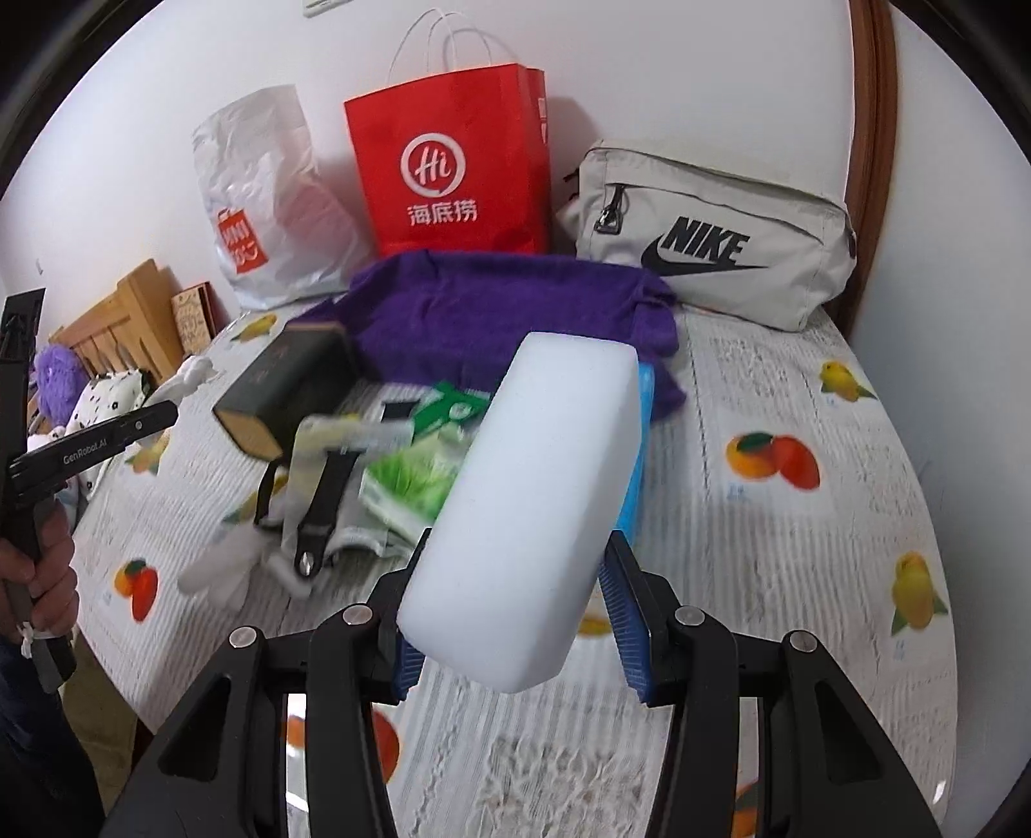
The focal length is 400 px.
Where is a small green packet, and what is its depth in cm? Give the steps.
Location: (449, 405)
Endpoints: (412, 415), (476, 395)
Size in pixels = sqrt((476 - 412)**2 + (415 - 395)**2) = 67 px
Actual size ~ 5.4 cm
Depth = focal length * actual size / size in pixels = 400 * 5.4 / 67 = 32.2 cm
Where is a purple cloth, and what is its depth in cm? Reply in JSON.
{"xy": [424, 318], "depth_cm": 40.8}
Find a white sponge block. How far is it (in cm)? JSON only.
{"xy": [506, 571], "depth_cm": 8.0}
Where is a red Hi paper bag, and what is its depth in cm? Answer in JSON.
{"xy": [452, 149], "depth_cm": 36.2}
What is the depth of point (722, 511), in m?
0.235
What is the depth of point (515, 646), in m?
0.075
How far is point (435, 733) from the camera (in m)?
0.157
